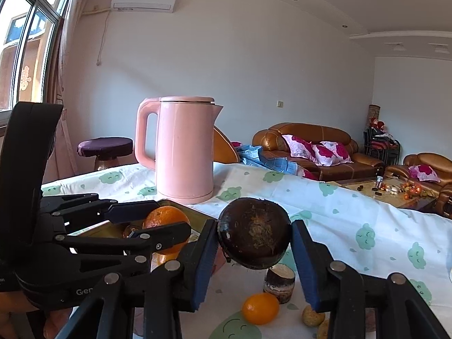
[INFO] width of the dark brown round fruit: 4.0 centimeters
